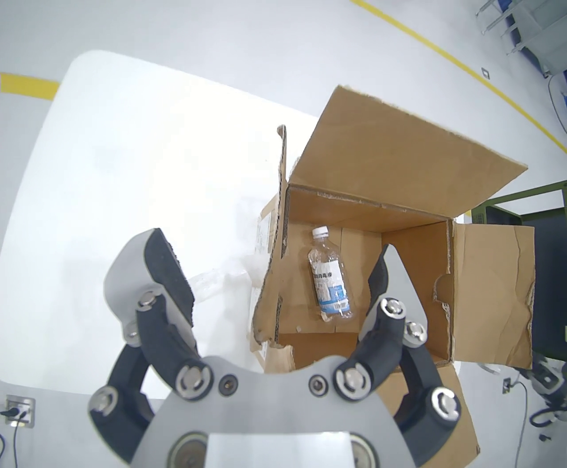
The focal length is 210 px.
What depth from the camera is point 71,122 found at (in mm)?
341

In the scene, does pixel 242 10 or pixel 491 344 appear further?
pixel 242 10

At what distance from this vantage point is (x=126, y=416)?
0.204 ft

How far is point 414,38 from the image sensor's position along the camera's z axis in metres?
1.650

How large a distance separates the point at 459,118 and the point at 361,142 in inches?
89.56

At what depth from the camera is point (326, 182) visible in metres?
0.274

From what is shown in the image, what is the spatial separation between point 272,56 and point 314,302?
1.425 metres

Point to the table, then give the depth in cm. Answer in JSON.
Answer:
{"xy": [132, 155], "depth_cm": 36.6}

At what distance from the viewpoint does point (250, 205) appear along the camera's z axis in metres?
0.420

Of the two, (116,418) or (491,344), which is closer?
(116,418)

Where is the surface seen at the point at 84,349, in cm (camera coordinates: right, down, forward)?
(-30.0, 17.7, 30.9)

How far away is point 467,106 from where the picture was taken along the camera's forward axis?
1754 mm

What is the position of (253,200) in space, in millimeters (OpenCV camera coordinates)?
(-45, -73, 423)

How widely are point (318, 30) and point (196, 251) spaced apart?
1756 millimetres

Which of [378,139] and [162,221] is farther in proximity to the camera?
[162,221]

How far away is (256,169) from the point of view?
432 mm

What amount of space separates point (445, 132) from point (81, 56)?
0.607 meters

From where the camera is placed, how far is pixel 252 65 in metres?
1.154

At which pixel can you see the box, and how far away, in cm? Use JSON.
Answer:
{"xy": [399, 132], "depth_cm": 20.5}
